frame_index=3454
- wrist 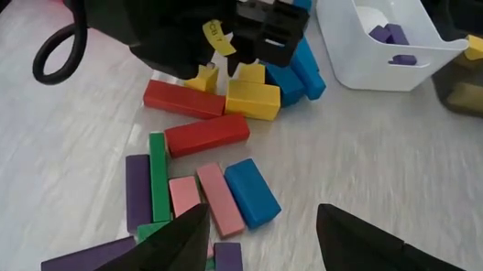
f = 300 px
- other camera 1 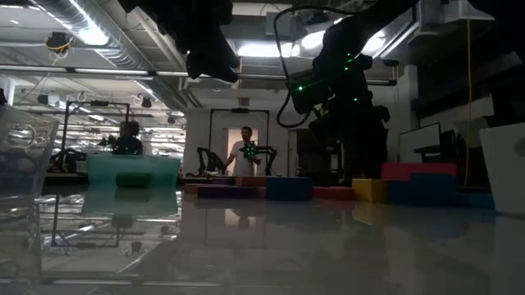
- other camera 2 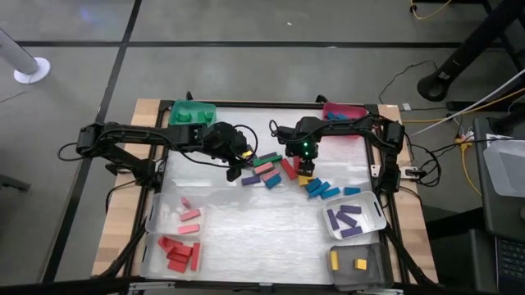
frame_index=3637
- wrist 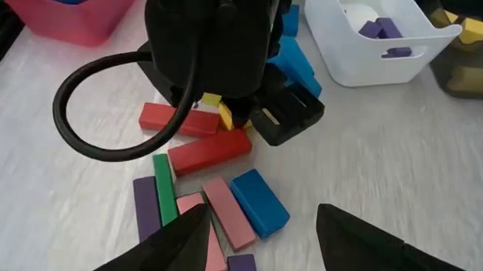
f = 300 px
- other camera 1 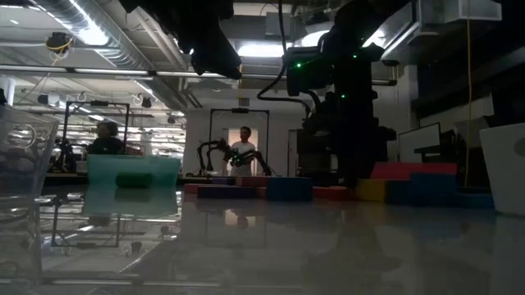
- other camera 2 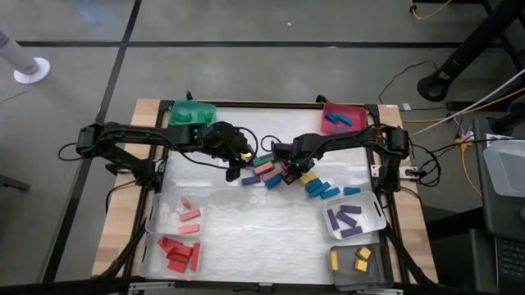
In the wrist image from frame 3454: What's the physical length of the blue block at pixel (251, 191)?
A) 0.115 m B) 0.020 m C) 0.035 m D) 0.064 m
D

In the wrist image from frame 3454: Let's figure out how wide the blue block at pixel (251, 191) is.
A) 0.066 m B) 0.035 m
B

